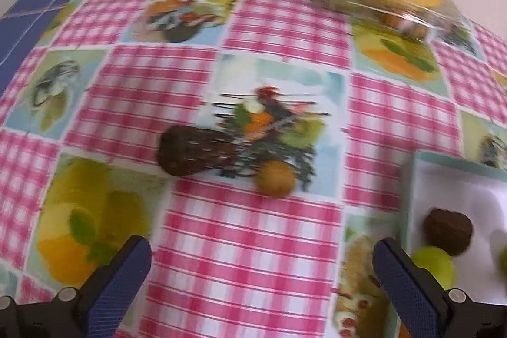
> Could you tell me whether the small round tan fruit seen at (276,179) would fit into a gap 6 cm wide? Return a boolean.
True
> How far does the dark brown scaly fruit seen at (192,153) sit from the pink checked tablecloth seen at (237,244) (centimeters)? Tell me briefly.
roughly 6.8 cm
